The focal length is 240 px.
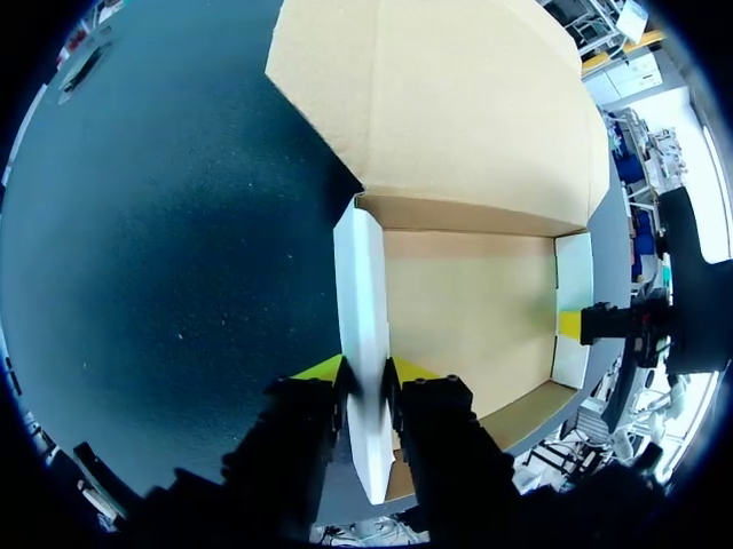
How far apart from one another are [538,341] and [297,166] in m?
0.213

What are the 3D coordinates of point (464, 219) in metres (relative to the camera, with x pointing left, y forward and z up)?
(-0.047, 0.110, 0.024)

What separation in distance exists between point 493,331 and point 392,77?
18.0cm

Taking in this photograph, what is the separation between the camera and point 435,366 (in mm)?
127

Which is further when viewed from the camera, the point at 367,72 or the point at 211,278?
the point at 367,72

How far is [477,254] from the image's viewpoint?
13.7cm

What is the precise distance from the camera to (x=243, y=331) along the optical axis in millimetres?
100

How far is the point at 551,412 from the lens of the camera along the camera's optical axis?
0.393 ft

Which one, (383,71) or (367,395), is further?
(383,71)

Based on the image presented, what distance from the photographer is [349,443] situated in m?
0.112

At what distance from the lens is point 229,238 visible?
10.0cm

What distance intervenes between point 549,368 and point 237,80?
0.330m

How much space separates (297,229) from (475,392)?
0.493 feet

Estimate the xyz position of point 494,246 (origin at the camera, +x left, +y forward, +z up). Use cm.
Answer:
(-8.1, 14.1, 1.4)

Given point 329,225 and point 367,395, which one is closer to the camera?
point 367,395

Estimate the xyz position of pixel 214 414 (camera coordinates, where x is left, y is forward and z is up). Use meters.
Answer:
(0.082, 0.092, -0.079)

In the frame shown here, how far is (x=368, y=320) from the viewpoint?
0.296ft

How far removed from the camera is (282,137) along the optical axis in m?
0.107

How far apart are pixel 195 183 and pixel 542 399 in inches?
11.05

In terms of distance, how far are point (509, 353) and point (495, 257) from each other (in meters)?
0.071

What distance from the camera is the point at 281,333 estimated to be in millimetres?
105
